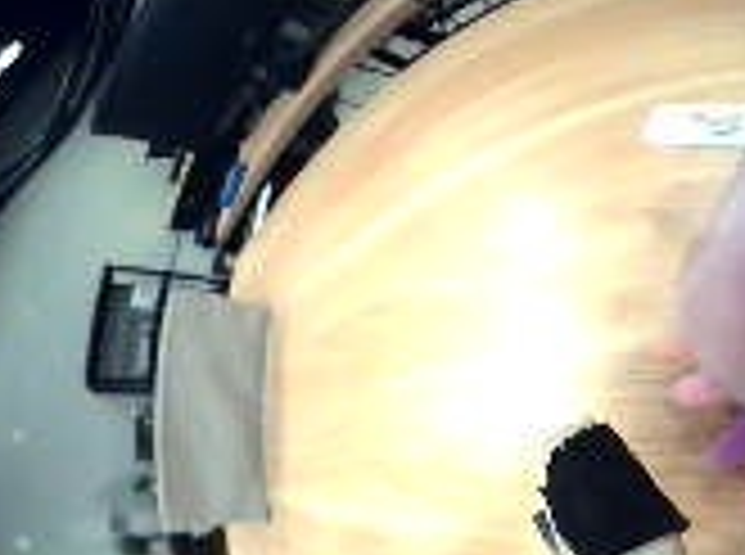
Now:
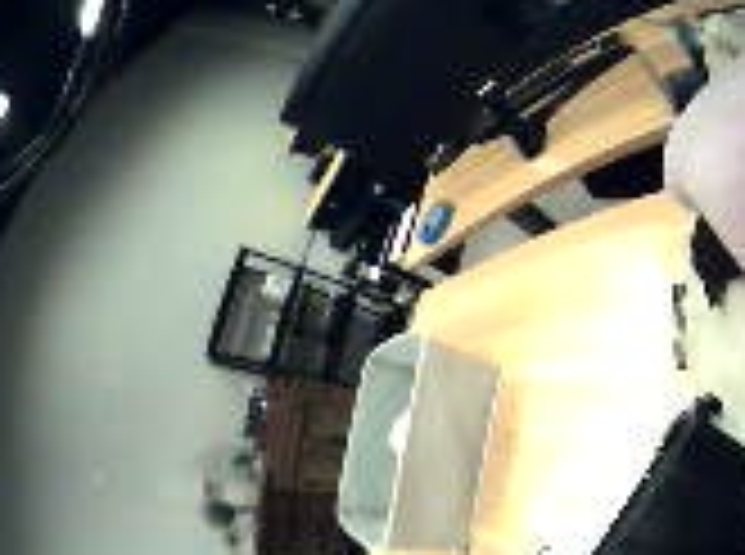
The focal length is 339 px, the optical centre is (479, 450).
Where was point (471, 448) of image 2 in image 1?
[245, 399]
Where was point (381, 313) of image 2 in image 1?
hidden
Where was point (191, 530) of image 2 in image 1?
out of view
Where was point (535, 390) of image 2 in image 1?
[292, 316]
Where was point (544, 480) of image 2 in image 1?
[301, 412]
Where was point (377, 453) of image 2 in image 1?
[186, 432]
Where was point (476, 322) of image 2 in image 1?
[262, 269]
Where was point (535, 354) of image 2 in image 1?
[293, 278]
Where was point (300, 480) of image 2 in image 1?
hidden
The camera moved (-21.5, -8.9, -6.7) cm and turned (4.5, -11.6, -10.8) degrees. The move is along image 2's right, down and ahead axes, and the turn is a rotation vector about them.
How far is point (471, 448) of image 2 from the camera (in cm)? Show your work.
In image 1: (245, 399)
Lens distortion: too large to triangulate
Depth: about 55.8 cm
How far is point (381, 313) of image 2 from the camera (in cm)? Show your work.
In image 1: hidden, so can't triangulate
Depth: about 294.6 cm
